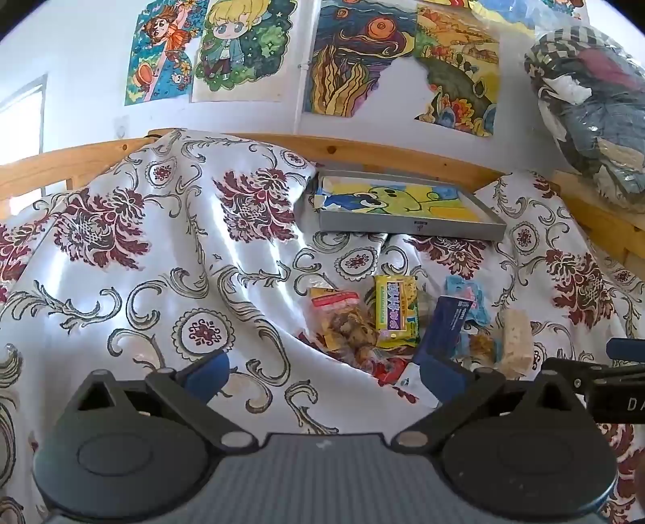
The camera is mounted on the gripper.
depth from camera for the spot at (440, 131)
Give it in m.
approximately 0.692 metres
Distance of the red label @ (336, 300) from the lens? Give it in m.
approximately 0.369 metres
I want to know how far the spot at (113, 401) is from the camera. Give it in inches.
approximately 2.5 inches
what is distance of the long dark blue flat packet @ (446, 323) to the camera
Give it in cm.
approximately 31.6 centimetres
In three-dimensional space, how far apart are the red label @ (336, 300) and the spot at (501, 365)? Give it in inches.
approximately 8.3 inches
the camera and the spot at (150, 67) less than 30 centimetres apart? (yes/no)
no
